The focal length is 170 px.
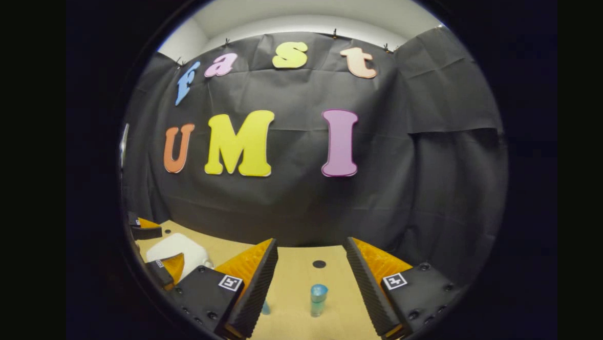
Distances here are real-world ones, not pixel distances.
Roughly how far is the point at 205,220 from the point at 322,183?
2.102 ft

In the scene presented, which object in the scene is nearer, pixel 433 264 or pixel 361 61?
pixel 433 264

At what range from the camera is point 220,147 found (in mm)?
706

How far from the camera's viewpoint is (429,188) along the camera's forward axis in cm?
70.7

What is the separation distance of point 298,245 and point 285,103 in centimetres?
79.4

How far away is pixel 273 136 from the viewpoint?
0.708 meters

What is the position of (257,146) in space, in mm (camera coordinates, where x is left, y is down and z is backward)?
(198, -117, -704)

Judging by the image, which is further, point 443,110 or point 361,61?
point 361,61

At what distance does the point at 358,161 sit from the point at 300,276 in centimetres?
61.5

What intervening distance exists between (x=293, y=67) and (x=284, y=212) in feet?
2.877

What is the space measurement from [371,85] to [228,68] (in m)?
0.873

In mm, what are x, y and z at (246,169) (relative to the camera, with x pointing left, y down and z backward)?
(247, -3, -698)

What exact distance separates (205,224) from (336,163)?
75.7 cm

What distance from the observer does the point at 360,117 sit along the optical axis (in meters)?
0.722

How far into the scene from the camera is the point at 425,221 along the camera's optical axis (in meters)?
0.699

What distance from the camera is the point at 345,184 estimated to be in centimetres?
72.0

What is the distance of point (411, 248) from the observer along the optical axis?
28.86 inches

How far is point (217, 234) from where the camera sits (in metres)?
0.702

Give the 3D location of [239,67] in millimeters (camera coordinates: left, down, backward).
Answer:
(384, -691, -735)

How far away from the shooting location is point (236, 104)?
724 mm
